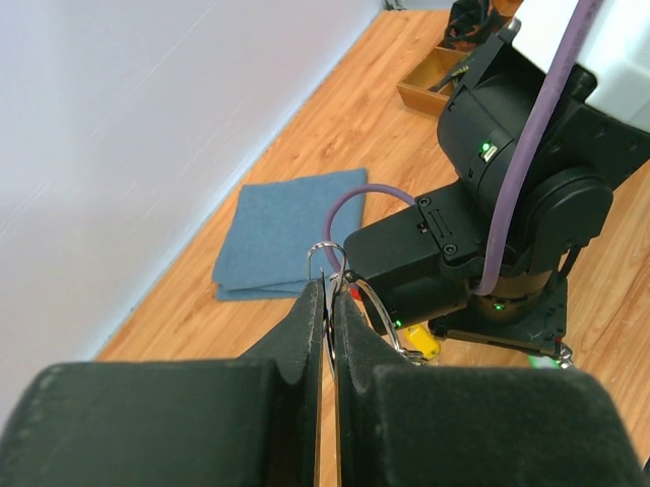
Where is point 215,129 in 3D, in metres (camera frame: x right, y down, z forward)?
(-0.217, -0.222, 0.743)

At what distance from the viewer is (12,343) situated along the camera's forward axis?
25.64 inches

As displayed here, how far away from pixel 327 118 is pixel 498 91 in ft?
2.00

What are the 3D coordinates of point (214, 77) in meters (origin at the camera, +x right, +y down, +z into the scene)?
(-0.209, -0.304, 0.705)

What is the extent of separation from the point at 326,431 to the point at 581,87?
0.15 meters

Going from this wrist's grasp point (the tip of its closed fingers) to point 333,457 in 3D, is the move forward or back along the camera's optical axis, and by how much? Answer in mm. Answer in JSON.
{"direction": "back", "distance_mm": 85}

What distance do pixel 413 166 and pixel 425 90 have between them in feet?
0.38

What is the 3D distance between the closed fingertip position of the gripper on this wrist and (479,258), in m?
0.10

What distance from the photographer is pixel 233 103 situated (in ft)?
2.45

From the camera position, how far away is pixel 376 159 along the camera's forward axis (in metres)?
0.63

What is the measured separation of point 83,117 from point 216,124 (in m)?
0.22

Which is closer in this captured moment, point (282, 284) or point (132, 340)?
point (282, 284)

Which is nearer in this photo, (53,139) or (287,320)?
(287,320)

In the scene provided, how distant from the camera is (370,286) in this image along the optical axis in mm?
216

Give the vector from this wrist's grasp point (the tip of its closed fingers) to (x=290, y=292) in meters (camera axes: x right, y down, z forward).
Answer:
(-0.057, 0.046, 0.418)

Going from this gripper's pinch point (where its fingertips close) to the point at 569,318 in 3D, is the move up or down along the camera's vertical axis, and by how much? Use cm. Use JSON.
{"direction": "down", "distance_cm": 5.2}

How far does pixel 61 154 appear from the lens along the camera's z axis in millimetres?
599

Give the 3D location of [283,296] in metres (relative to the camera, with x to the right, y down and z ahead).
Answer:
(-0.069, 0.072, 0.579)

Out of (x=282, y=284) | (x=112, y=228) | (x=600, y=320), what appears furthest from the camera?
(x=112, y=228)

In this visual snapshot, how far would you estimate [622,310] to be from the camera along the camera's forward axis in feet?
1.23

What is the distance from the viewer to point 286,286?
57.2cm

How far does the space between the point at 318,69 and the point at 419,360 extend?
0.65 metres

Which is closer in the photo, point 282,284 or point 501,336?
point 501,336

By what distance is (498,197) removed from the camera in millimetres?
172

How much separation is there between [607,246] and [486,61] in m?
0.33

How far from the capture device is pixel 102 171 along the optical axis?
0.64 meters

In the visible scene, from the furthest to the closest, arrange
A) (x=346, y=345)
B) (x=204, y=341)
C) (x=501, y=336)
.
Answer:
(x=204, y=341) > (x=501, y=336) > (x=346, y=345)
